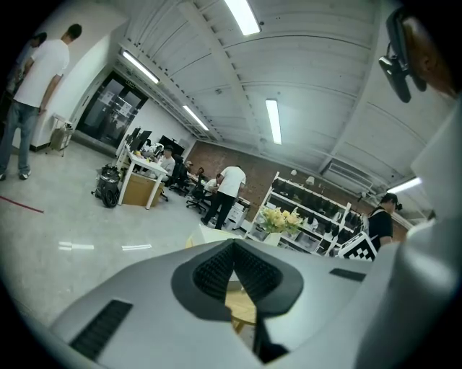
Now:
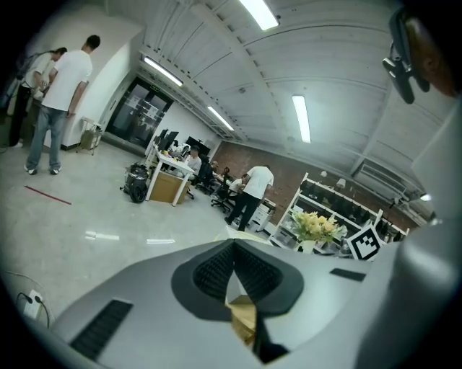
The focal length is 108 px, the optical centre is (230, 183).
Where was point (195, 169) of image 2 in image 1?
[168, 169]
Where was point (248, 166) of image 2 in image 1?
[223, 166]
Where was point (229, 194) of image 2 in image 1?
[204, 195]
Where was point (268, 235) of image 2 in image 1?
[244, 232]
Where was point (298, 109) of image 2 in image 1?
[270, 113]
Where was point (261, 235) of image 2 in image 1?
[238, 232]
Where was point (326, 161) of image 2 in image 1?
[296, 161]
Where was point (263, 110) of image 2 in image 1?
[237, 112]
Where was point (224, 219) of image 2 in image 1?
[200, 219]
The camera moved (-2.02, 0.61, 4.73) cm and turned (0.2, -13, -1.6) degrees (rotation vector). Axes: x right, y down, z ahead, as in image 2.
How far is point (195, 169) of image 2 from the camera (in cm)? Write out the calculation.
Match in image 1: (168, 169)
Lens distortion: too large to triangulate
Depth by eye ≈ 247.5 cm
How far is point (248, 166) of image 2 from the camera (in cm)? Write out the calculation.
Match in image 1: (223, 166)
Lens distortion: small
With the camera's turn undone = (223, 166) rotated by (-0.2, 13, 1.6) degrees = (248, 166)
Shift in x = 248 − 248 = 0 px, too small to triangulate
Depth by eye ≈ 420.4 cm
